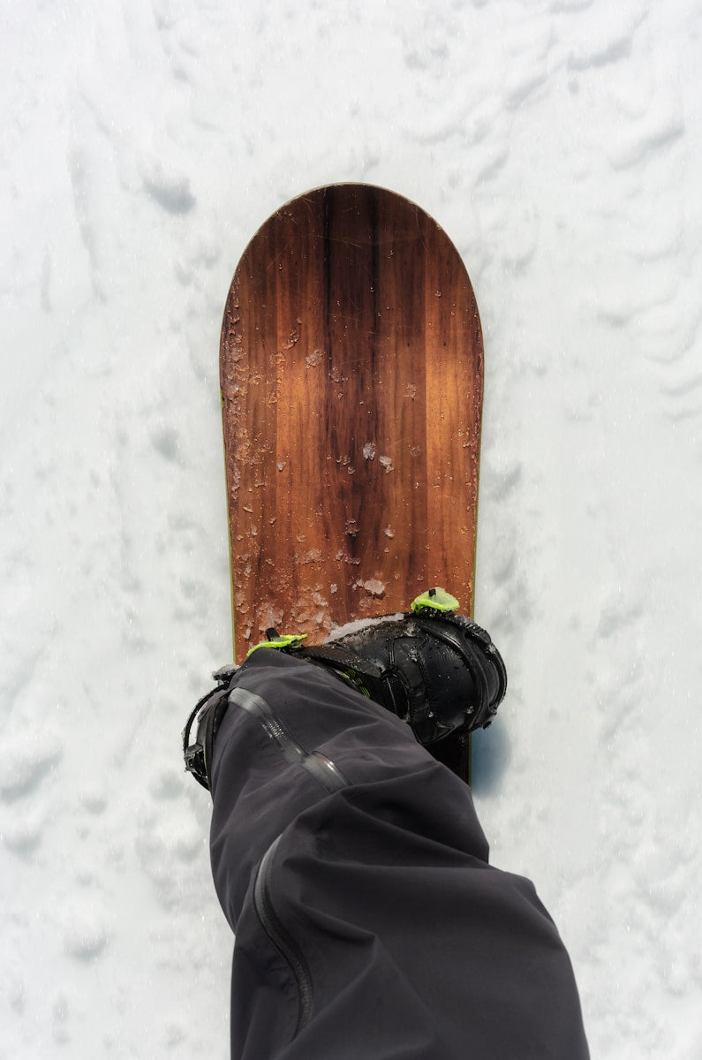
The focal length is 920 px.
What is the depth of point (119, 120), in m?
1.161
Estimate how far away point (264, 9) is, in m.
1.168
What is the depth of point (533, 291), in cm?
115.7
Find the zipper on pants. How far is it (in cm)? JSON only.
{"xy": [264, 871], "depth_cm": 61.5}
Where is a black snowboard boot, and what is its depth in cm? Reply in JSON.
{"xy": [390, 674], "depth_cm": 98.6}
